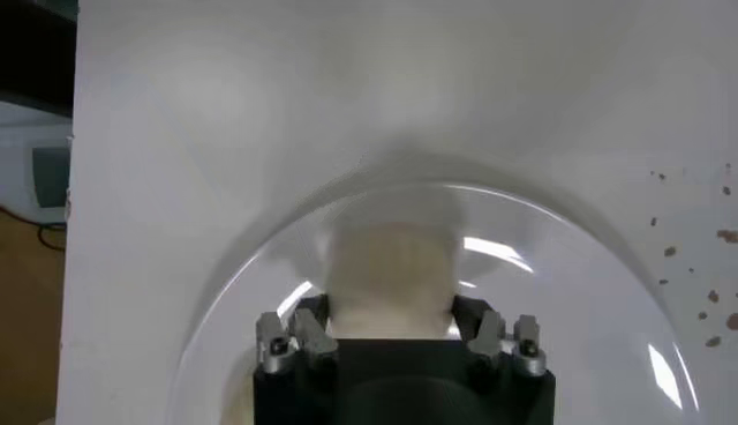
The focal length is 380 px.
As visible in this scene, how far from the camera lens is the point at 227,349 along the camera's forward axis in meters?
0.232

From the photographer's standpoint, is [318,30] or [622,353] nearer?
[622,353]

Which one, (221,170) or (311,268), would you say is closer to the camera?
(311,268)

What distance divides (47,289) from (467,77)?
1198 mm

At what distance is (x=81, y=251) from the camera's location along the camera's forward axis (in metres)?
0.255

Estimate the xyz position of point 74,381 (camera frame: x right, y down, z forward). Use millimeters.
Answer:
(-199, 111, 249)

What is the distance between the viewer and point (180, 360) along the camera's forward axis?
250mm

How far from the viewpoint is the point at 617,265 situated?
225mm

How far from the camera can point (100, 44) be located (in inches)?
10.42

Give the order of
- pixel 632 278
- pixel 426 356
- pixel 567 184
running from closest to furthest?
pixel 426 356 → pixel 632 278 → pixel 567 184

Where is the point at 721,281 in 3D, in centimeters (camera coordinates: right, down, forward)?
(23.5, 4.5, 25.3)

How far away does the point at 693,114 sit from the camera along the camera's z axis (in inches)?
10.19

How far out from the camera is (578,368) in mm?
240

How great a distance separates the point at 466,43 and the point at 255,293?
0.720 feet

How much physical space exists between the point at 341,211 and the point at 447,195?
65mm

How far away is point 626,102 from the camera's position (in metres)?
0.260

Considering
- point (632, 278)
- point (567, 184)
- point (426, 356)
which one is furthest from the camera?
point (567, 184)

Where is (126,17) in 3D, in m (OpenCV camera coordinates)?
(-0.176, -0.139, 0.266)

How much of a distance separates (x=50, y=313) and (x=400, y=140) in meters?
1.161

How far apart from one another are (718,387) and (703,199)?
4.92 inches

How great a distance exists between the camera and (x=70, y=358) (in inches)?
9.84

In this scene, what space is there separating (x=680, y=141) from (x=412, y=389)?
0.850 feet

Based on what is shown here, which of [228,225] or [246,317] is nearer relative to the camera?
[246,317]
